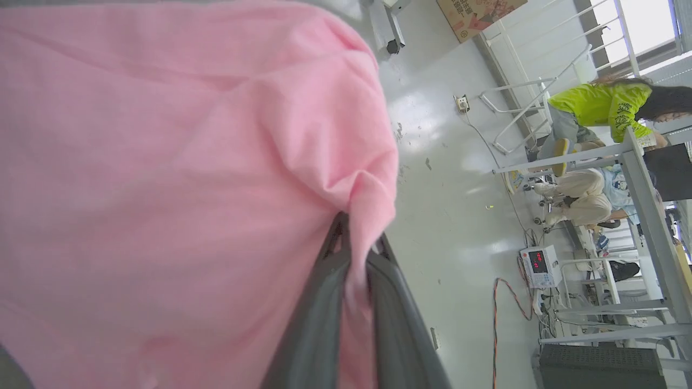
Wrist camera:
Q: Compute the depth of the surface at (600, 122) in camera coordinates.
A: 66.0 inches
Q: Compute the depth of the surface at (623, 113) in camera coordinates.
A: 62.6 inches
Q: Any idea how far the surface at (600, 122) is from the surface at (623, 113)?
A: 4.8 inches
